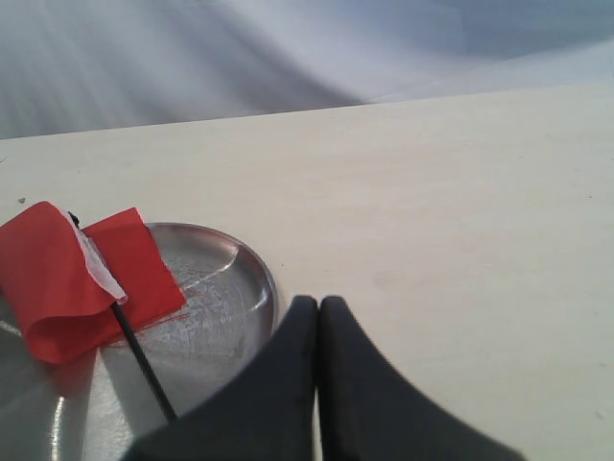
[request] Depth to the flag at (67, 278), please. A rough figure will do.
[reply] 328 millimetres
[request] From where the camera stands, is the point at (584, 217) or the point at (471, 344) closer?
[reply] the point at (471, 344)
[request] Along the viewing direction, how far away is the point at (121, 134)? A rough figure will do.
[reply] 602 millimetres
